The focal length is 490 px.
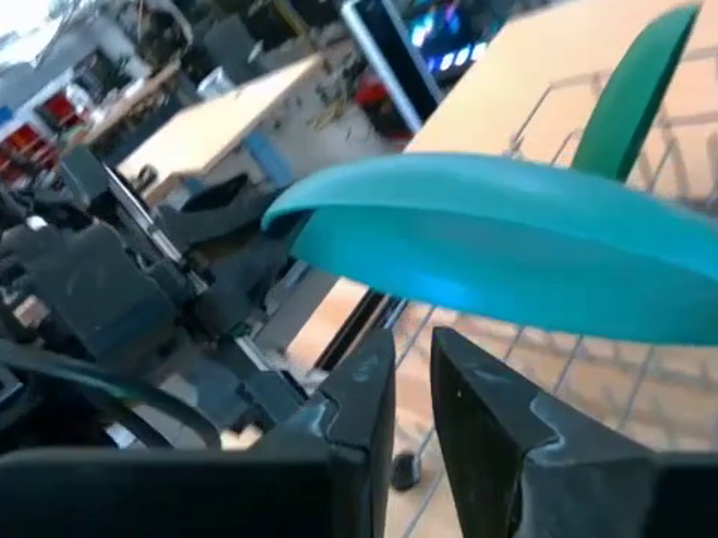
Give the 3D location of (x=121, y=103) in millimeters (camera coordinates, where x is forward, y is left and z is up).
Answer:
(4376, 2136, 1491)

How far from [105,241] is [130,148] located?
4799 mm

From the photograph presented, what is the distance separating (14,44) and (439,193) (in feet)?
19.14

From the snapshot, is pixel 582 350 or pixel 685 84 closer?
pixel 582 350

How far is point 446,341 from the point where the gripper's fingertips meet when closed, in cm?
1.3

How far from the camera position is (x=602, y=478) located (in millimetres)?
43

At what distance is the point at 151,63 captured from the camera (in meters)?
4.99

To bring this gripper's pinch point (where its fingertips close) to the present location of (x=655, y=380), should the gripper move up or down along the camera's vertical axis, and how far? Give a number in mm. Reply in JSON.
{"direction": "down", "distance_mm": 86}

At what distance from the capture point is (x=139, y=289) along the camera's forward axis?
0.19 meters

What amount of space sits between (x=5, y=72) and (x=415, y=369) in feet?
18.07

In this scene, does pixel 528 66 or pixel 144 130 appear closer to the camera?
pixel 528 66

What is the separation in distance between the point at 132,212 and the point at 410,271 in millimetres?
165

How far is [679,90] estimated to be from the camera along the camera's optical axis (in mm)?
698

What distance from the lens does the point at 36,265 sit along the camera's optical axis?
176 mm

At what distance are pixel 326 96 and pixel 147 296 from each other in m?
4.52

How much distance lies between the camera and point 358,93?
9.177 ft

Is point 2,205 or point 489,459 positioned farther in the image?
point 2,205

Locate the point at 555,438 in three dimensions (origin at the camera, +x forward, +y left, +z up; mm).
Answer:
(60, -24, -21)

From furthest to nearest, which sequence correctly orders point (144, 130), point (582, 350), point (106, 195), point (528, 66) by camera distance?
point (144, 130) > point (528, 66) > point (582, 350) > point (106, 195)

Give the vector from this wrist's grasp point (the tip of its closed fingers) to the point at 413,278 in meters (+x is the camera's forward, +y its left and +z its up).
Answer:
(0.208, -0.023, 0.011)

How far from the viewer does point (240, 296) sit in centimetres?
23.7

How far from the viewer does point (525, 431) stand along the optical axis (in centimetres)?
6.2

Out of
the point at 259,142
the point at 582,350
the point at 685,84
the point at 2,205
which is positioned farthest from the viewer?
the point at 259,142

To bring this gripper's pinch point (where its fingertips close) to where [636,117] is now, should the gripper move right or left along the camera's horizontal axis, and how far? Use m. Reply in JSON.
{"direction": "right", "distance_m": 0.184}

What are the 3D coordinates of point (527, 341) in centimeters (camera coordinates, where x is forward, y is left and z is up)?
(55.2, -19.2, -8.3)

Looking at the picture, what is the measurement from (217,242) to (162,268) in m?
0.03

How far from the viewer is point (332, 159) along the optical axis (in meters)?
3.34
